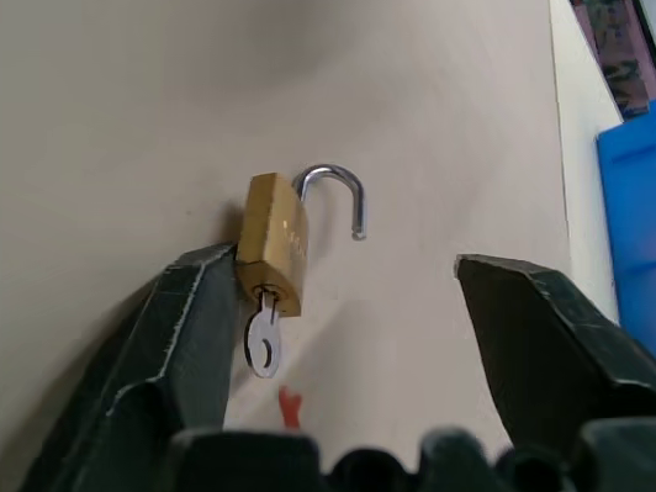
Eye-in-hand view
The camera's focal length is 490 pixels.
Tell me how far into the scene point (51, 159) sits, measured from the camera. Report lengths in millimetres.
85 mm.
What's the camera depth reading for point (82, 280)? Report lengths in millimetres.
83 mm.
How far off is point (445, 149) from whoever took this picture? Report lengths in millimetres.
216 mm.
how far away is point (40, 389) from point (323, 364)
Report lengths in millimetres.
67 mm.
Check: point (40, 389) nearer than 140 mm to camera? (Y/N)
Y.
